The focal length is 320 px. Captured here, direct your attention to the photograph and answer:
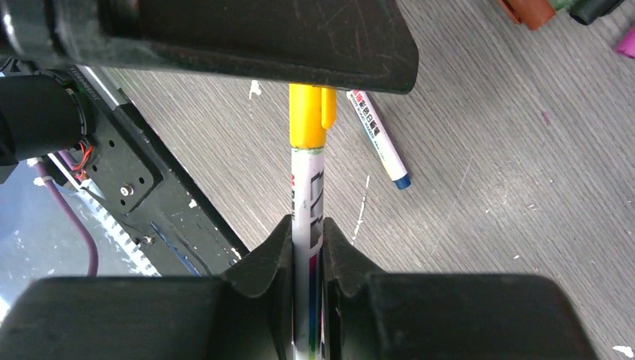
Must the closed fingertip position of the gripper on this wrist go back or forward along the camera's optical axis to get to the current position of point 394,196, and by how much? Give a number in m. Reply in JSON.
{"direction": "forward", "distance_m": 0.061}

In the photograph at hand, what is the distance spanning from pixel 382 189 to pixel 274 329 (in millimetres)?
156

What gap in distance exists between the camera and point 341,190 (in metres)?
0.222

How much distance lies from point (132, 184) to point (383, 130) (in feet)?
0.740

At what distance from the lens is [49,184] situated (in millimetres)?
331

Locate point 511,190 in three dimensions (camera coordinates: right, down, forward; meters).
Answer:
(0.112, 0.004, 0.183)

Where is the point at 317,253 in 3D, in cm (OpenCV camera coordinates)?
(0.1, 2.4, 11.3)

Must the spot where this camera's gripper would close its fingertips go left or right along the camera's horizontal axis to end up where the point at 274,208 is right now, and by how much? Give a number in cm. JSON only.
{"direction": "left", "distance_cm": 2.7}

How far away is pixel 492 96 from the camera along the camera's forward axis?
17.0 cm

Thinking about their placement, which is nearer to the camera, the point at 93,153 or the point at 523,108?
the point at 523,108

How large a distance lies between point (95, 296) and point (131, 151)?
0.274 m

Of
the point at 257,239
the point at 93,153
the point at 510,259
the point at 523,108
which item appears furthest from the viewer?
the point at 93,153

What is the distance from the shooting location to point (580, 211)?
0.571 feet

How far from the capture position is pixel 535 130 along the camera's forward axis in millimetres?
168

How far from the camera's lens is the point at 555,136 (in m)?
0.166

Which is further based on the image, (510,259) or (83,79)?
(83,79)

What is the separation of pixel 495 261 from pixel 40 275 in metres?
0.529

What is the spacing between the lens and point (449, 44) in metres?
0.168

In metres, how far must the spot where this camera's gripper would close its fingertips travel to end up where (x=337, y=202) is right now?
0.081

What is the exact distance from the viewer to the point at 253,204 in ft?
0.837

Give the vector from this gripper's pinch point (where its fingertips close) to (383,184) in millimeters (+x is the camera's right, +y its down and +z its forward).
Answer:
(48, -18, 61)

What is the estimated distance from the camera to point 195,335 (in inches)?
1.30

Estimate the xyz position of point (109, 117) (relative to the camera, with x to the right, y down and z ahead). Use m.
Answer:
(-0.172, -0.056, 0.270)

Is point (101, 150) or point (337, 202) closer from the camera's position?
point (337, 202)

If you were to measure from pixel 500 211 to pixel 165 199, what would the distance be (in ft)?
0.855

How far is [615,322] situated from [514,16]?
18.3cm

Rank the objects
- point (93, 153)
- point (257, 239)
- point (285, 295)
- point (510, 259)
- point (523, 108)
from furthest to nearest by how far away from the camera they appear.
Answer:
point (93, 153), point (257, 239), point (510, 259), point (523, 108), point (285, 295)
